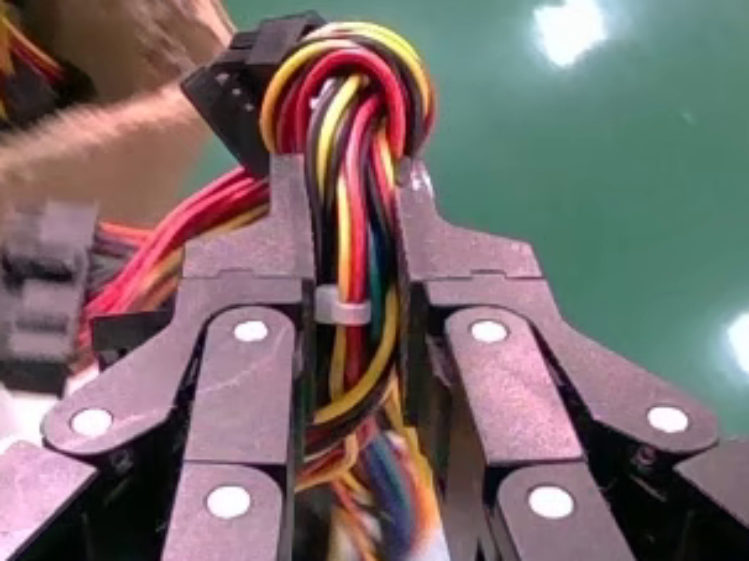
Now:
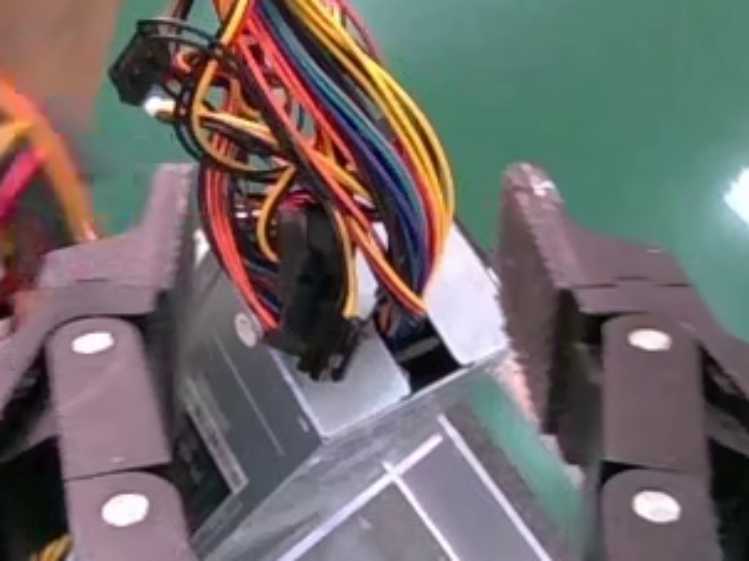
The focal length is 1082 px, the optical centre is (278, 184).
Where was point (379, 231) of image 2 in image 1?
[368, 513]
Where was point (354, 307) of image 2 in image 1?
out of view
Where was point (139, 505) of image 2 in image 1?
on the gripper
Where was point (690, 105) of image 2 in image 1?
[703, 258]
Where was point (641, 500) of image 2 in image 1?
on the gripper
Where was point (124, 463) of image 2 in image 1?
on the gripper
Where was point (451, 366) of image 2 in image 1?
out of view
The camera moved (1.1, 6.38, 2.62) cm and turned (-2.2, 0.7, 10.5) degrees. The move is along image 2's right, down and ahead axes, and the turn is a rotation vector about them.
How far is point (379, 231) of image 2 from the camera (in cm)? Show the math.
Same point in image 1: (368, 513)
Lens distortion: small
Without the rotation = (368, 513) rotated by (2.2, -0.7, -10.5) degrees = (408, 448)
Disparity in y = 448 - 231 = 217 px
Pixels from centre = 448 - 184 = 264 px
Depth = (focal length * move down - pixels from centre * move ahead) / disparity = (1082 * 6.38 - 264 * 2.62) / 217 = (6903.16 - 691.68) / 217 = 6211.48 / 217 = 28.6 cm
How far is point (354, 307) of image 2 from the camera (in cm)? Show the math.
Same point in image 1: out of view, so can't triangulate
Depth: about 28.8 cm
